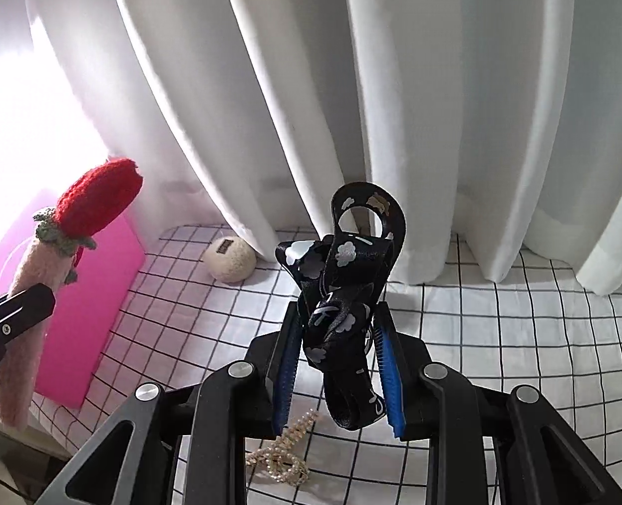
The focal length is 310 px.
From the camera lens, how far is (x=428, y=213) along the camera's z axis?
10.74 inches

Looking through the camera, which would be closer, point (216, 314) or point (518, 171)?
point (518, 171)

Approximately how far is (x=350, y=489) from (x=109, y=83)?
0.563 metres

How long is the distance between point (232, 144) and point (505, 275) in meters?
0.358

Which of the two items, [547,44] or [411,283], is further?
[411,283]

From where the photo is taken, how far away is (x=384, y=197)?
0.427 feet

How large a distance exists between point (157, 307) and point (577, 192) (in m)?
0.573

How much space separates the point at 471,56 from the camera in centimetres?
20.2

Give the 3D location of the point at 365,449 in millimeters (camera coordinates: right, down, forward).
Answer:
(47, 186, 244)

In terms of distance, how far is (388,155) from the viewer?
0.243m

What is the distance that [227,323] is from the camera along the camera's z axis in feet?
1.221

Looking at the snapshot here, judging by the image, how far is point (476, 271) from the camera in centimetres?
35.2

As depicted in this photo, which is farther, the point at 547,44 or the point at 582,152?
the point at 582,152

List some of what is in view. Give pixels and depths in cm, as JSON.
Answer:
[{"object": "beige fuzzy ball", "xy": [230, 260], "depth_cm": 39.4}, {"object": "white curtain", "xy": [384, 51], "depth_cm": 17.9}, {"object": "pearl hair clip", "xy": [285, 454], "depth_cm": 23.2}, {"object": "checked tablecloth", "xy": [533, 350], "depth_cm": 26.2}, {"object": "pink bin", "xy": [86, 300], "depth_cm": 33.7}]

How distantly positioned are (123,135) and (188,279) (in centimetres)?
24.0

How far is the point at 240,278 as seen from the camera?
404 mm

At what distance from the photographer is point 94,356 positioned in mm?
345

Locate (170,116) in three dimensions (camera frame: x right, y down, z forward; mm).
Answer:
(-147, -137, 270)
